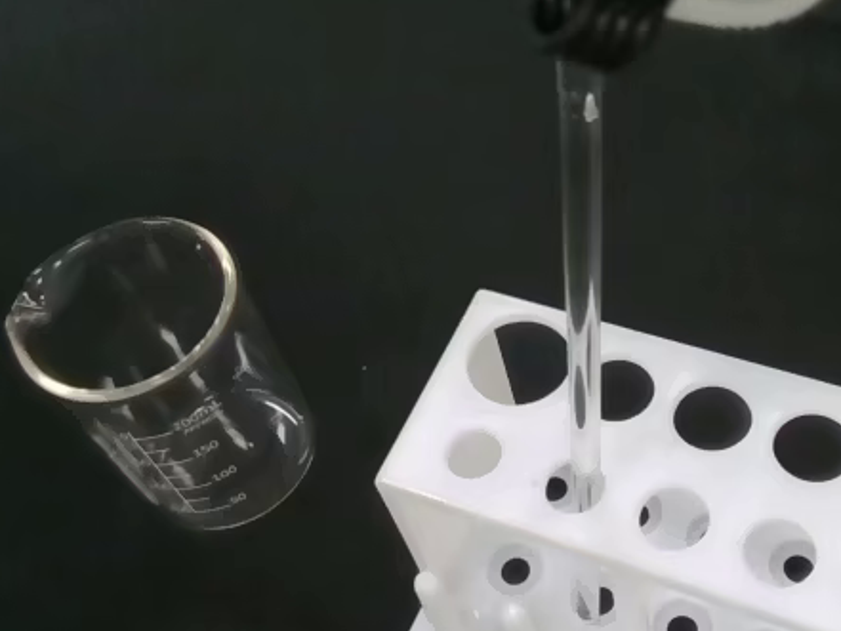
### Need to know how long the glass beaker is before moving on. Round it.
11cm.

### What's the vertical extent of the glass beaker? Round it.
10cm.

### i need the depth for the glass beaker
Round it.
41cm.

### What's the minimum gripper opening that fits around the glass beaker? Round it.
7cm.

